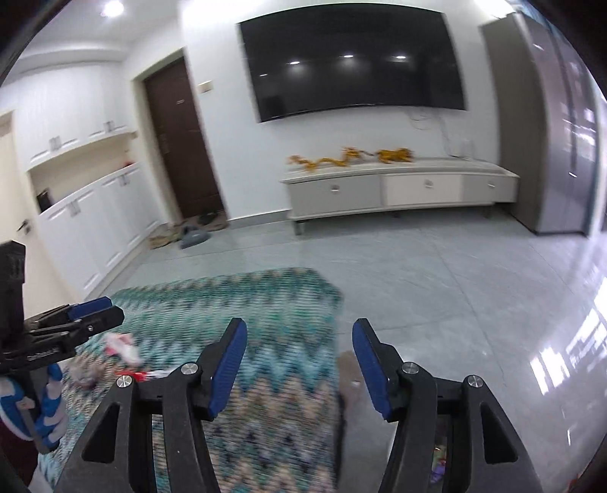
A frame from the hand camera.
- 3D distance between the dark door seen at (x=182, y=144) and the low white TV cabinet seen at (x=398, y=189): 2.30 m
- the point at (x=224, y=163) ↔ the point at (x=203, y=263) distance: 0.81 m
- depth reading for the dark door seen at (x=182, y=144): 2.16 m
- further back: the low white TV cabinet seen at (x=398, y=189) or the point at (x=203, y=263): the point at (x=203, y=263)
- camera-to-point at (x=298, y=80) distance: 1.21 m
